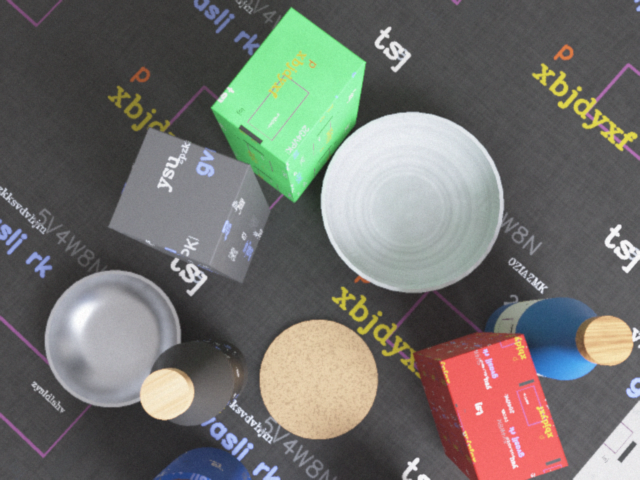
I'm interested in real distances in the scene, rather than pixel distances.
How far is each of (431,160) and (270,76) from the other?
21.8cm

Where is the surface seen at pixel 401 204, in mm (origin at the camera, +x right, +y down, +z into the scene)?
(74, -32, 733)

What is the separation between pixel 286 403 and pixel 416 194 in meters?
0.221

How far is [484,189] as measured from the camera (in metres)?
0.710

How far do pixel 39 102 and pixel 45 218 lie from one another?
0.358ft

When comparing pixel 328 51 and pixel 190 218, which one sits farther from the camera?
pixel 328 51

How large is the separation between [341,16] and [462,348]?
342 mm

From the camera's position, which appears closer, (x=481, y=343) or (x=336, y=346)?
(x=481, y=343)

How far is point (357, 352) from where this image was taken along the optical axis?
0.719 metres

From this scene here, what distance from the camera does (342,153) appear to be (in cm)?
69.9

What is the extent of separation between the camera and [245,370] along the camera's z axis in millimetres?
697

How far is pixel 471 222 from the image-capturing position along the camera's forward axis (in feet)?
2.359

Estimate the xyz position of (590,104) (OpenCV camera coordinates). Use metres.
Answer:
(0.251, -0.125, 0.747)

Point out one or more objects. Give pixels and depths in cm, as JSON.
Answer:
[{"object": "box", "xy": [490, 407], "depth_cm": 55.3}]

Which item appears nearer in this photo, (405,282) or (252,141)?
(252,141)

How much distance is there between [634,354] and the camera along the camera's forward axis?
0.723 metres

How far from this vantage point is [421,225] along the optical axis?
731mm

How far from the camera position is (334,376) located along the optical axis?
717mm
